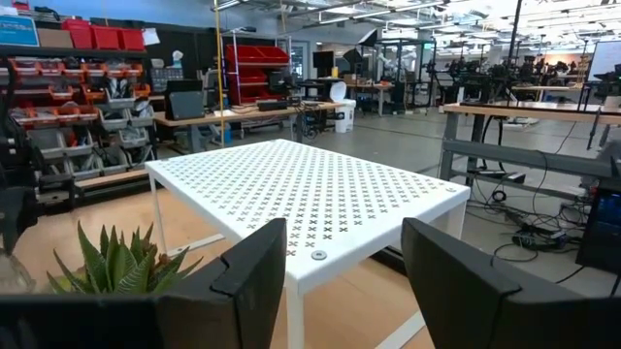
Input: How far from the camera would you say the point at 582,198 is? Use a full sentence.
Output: The point at 582,198 has a depth from the camera of 2.03m.
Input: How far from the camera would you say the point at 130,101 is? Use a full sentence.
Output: The point at 130,101 has a depth from the camera of 2.01m.
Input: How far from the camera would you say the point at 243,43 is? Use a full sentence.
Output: The point at 243,43 has a depth from the camera of 5.00m.
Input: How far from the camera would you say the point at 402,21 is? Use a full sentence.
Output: The point at 402,21 has a depth from the camera of 5.21m.
